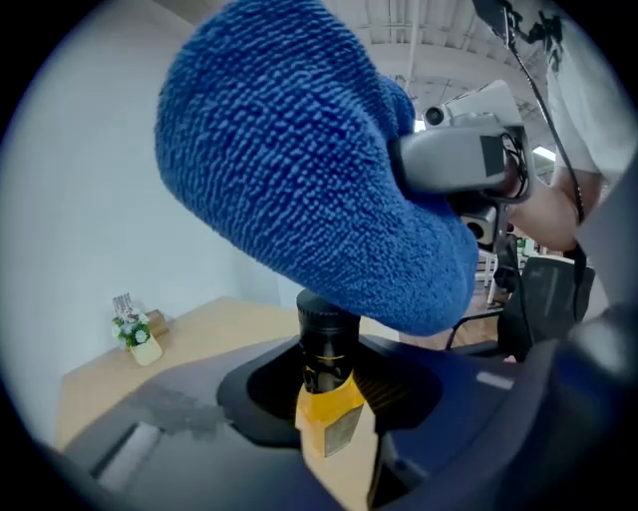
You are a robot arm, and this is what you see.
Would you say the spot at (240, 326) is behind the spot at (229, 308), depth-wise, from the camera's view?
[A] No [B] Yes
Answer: [A]
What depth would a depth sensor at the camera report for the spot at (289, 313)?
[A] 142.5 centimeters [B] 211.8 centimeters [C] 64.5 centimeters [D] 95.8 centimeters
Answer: [C]
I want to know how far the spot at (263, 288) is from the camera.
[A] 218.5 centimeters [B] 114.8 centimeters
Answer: [B]
